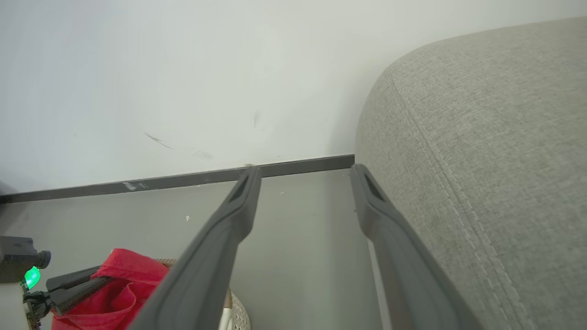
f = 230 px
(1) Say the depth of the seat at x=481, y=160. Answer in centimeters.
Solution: 12.6 centimetres
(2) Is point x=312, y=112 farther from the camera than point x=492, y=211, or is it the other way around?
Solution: point x=312, y=112
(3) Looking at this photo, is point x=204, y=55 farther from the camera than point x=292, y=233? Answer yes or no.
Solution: no
